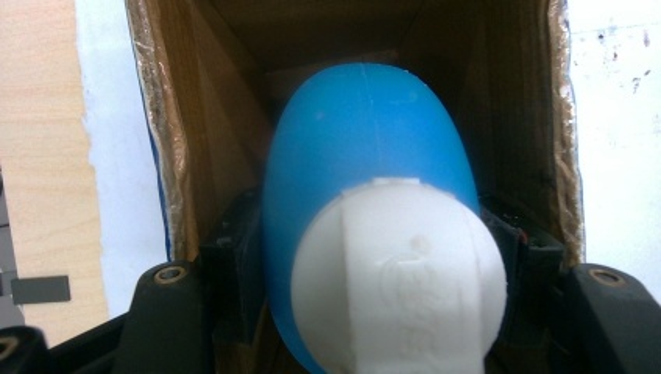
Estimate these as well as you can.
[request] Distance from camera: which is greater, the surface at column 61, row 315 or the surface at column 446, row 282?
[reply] The surface at column 61, row 315.
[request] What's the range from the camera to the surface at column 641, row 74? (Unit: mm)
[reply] About 238 mm.
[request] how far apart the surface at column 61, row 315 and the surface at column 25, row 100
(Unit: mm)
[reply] About 172 mm.
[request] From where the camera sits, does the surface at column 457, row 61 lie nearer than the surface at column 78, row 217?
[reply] Yep.
